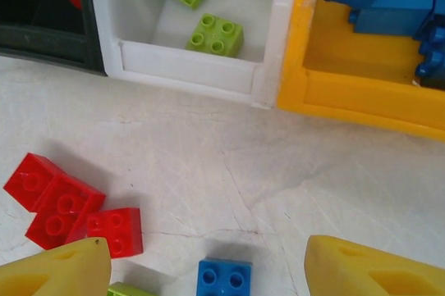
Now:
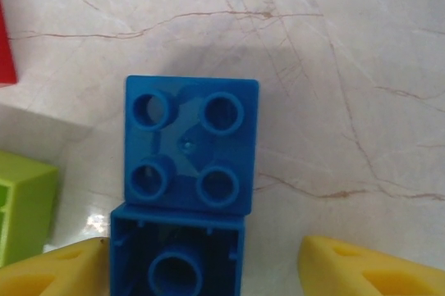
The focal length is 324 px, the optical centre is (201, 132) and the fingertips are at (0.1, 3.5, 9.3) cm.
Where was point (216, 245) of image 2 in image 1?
out of view
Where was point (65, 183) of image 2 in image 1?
out of view
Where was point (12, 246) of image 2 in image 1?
out of view
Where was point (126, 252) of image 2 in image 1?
out of view
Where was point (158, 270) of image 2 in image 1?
out of view
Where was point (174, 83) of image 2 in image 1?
[219, 265]
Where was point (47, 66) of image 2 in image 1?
[158, 246]
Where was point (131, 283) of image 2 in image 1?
out of view
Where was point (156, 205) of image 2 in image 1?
out of view
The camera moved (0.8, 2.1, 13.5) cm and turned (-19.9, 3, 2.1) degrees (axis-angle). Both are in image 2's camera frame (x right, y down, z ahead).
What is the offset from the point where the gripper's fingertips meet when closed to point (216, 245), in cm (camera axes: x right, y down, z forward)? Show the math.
Match in image 1: out of view, so can't triangulate
Depth ≈ 7.8 cm
Right of the camera = (x − centre x) × depth ÷ focal length = (216 − 201) × 7.8 ÷ 324 = 0.4 cm
Down from the camera = (y − centre y) × depth ÷ focal length = (245 − 132) × 7.8 ÷ 324 = 2.7 cm
From the fingertips = (right, down, depth) − fingertips = (0.4, 2.7, 7.8) − (0.1, 3.5, 9.3) = (0.3, -0.8, -1.5) cm
Between the fingers? maybe
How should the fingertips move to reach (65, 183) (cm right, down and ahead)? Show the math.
Match in image 1: out of view, so can't triangulate
Depth ≈ 10.3 cm
Right of the camera = (x − centre x) × depth ÷ focal length = (65 − 201) × 10.3 ÷ 324 = -4.3 cm
Down from the camera = (y − centre y) × depth ÷ focal length = (183 − 132) × 10.3 ÷ 324 = 1.6 cm
From the fingertips = (right, down, depth) − fingertips = (-4.3, 1.6, 10.3) − (0.1, 3.5, 9.3) = (-4.4, -1.9, 1.0) cm
Between the fingers? no
